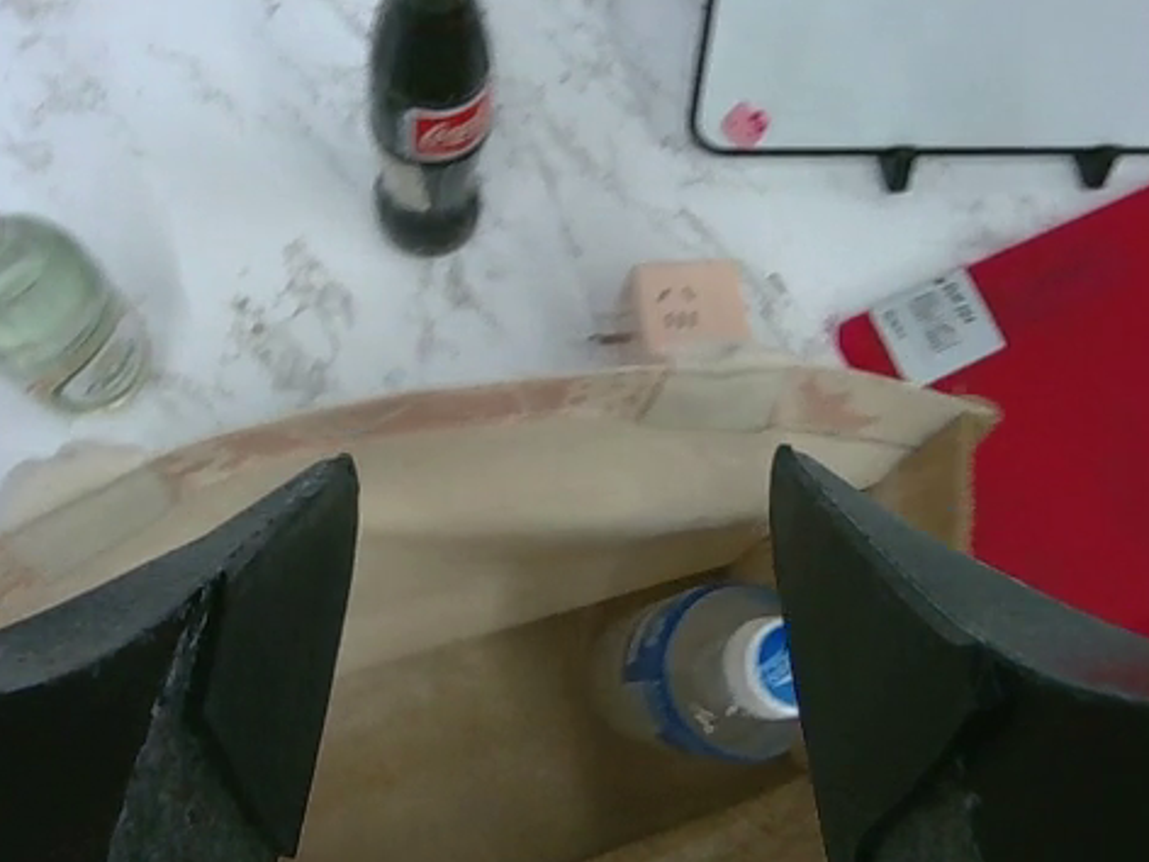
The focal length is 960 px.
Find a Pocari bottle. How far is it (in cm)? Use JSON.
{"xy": [694, 678], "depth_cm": 32.6}
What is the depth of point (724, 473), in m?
0.315
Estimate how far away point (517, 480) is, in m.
0.322
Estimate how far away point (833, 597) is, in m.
0.113
